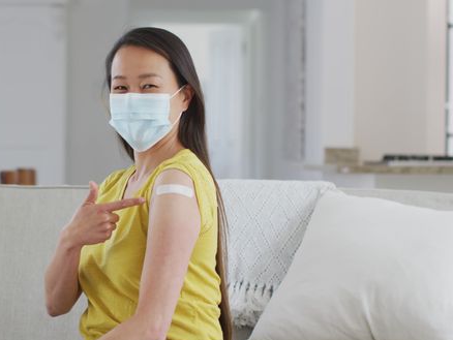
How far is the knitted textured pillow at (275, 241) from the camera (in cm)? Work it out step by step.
Endpoints: (252, 179), (252, 327)
True size ≈ 35.3 cm
Apparent size = 327 - 179 = 148 px
Focal length ≈ 980 px
Depth = focal length × true size / apparent size = 980 × 35.3 / 148 = 233.7 cm
